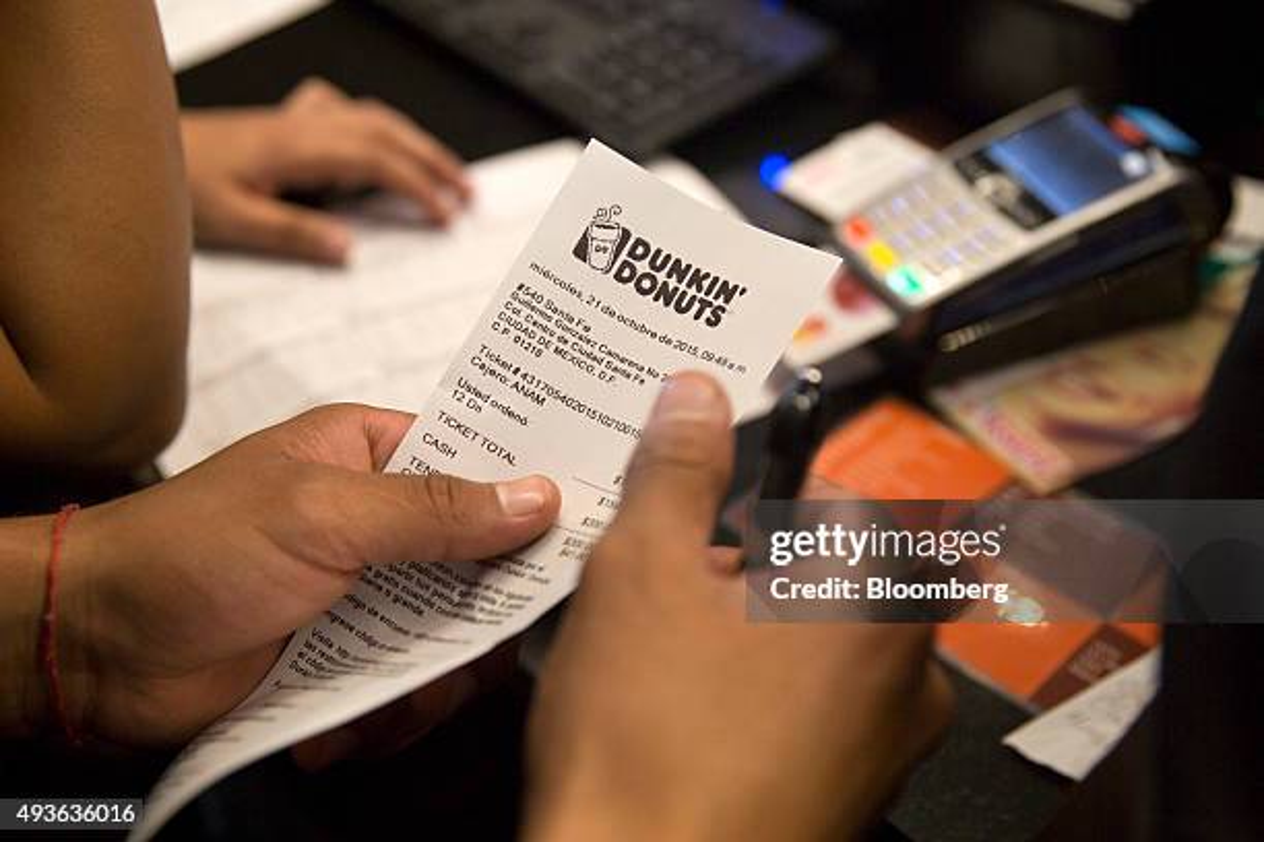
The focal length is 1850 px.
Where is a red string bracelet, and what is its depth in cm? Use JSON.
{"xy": [52, 626], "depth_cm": 46.4}
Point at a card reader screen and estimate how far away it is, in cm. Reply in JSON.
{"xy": [1054, 168], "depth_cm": 58.0}
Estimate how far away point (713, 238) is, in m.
0.43
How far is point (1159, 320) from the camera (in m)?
0.59
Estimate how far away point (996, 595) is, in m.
0.51
